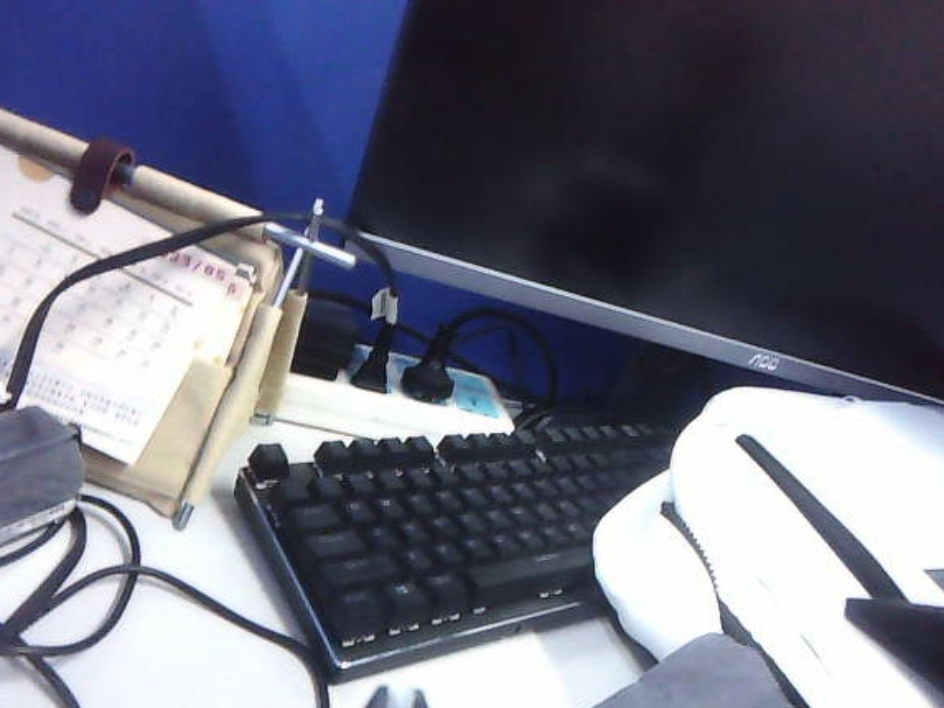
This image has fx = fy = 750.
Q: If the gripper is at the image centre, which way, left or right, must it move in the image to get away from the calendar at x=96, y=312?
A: Right.
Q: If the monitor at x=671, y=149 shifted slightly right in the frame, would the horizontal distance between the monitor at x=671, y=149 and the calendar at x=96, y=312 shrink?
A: No.
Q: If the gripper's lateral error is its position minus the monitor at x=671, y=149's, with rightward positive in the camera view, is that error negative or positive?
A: Negative.
